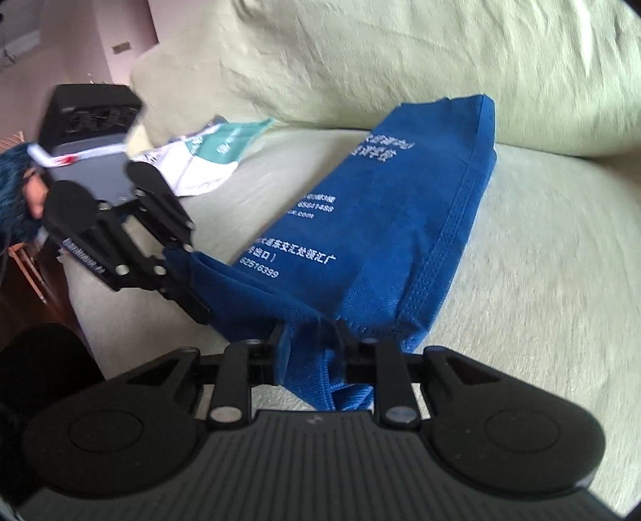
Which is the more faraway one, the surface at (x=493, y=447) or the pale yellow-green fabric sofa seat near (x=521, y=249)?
The pale yellow-green fabric sofa seat near (x=521, y=249)
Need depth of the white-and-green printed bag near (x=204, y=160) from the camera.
~22.9 inches
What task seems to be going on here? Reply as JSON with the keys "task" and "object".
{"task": "handling or folding", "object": "blue fabric item with white printed text"}
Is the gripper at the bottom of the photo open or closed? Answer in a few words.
Partly open
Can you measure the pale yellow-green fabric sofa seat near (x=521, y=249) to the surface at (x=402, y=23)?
~18.2 inches
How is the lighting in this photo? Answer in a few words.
Soft and fairly bright
